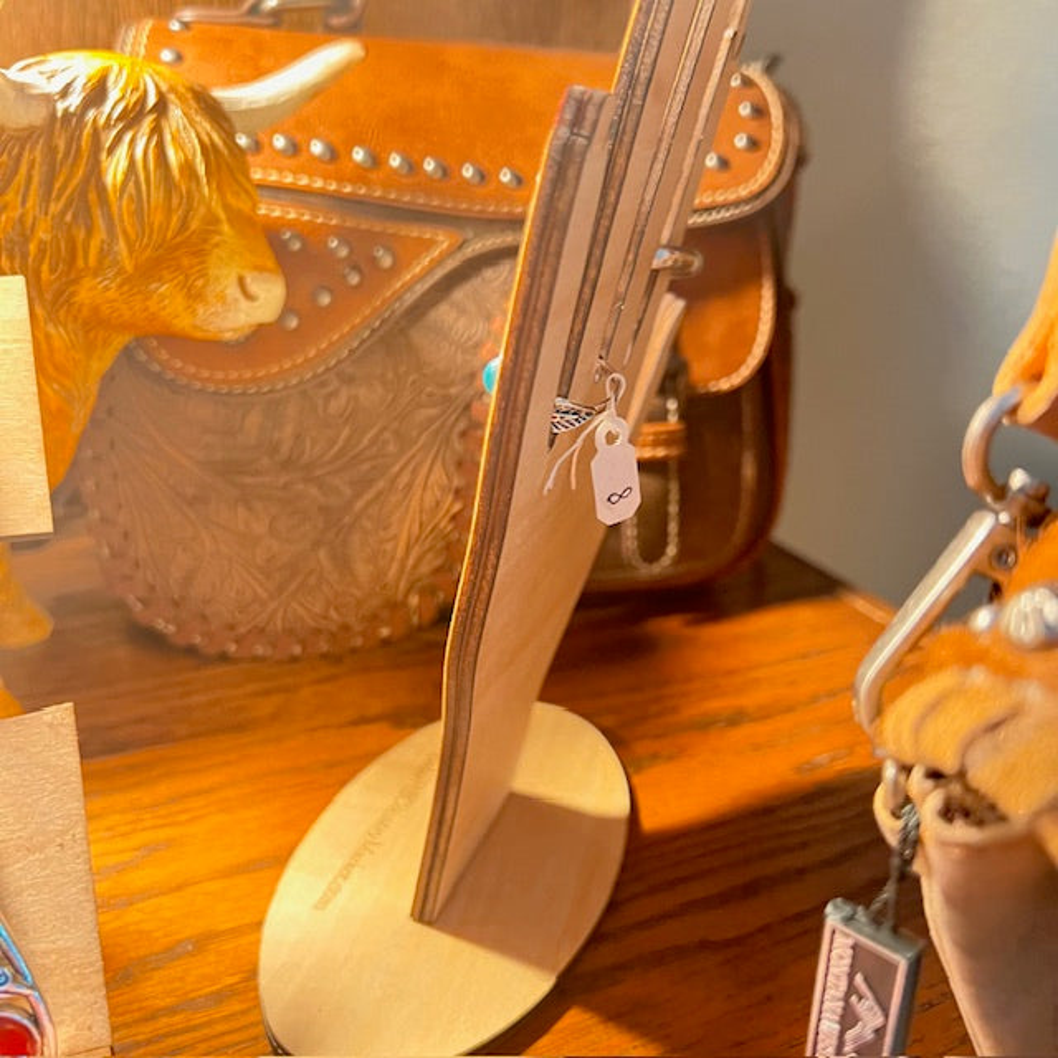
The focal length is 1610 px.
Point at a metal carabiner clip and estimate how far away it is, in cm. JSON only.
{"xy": [962, 556], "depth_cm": 28.4}
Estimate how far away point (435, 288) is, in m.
0.423
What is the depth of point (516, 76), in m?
0.417
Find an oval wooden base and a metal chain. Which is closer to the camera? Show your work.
Oval wooden base: at (478, 931), depth ≈ 35.5 cm
Metal chain: at (896, 867), depth ≈ 28.0 cm
Comparison: 28.0 < 35.5
Closer to the camera: metal chain
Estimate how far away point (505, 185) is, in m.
0.420
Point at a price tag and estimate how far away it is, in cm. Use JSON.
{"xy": [615, 471], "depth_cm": 30.8}
